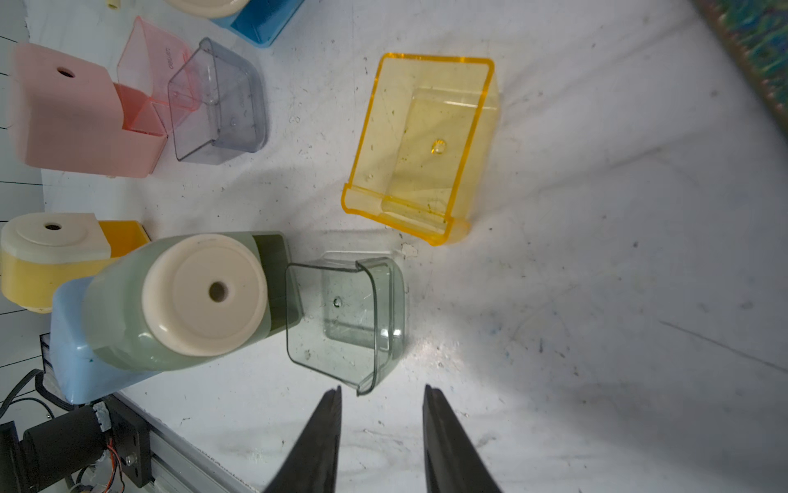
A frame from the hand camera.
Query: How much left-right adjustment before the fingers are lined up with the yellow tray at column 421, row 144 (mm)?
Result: right: 17 millimetres
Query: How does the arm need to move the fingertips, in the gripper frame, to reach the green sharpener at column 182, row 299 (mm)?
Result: left: 80 millimetres, up: 21 millimetres, forward: 26 millimetres
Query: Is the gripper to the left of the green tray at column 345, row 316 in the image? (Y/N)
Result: N
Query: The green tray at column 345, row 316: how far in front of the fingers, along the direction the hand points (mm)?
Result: 65 millimetres
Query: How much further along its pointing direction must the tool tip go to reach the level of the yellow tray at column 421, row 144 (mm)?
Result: 77 millimetres
